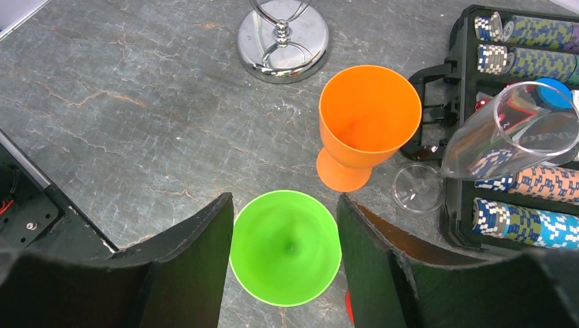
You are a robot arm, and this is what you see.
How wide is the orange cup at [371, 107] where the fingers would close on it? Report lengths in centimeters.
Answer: Approx. 8.0 cm
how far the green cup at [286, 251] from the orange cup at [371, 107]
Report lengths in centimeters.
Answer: Approx. 17.4 cm
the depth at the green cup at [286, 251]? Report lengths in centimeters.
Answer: Approx. 31.2 cm
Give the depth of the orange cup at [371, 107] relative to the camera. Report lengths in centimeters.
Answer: Approx. 30.6 cm
